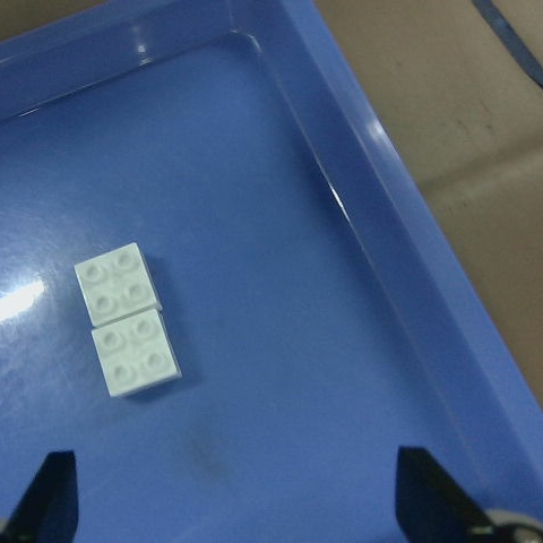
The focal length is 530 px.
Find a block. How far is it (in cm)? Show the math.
Position in the image: (132, 345)
Endpoints: (100, 364), (169, 341)
Size in pixels = √((169 - 100)² + (364 - 341)²) = 73 px
True size ≈ 3.3 cm
Distance = focal length × true size / size in pixels = 530 × 3.3 / 73 = 24.0 cm
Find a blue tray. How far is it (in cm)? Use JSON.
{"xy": [204, 130], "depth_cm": 28.8}
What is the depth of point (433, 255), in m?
0.228
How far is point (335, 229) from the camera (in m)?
0.266
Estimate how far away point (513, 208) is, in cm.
26.3
